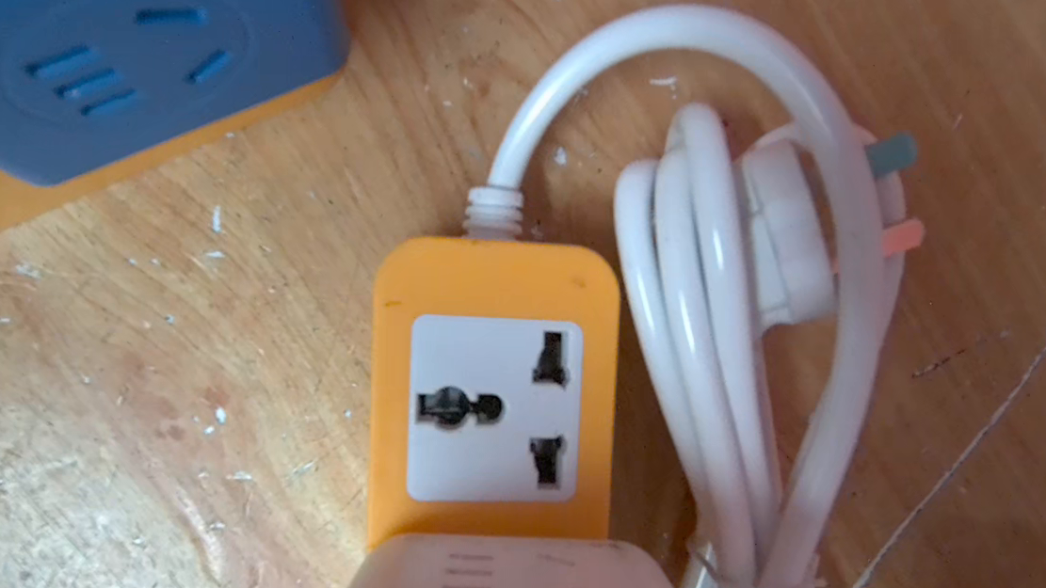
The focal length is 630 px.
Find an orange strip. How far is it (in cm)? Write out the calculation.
Pixel: (493, 275)
Opposite edges: (372, 393), (614, 399)
Apparent size = sqrt((614 - 372)^2 + (399 - 393)^2) = 242 px
Real size: about 4.6 cm
Distance from the camera = focal length * real size / apparent size = 630 * 4.6 / 242 = 12.0 cm
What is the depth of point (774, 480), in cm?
13.3
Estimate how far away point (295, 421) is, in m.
0.148
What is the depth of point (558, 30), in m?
0.151
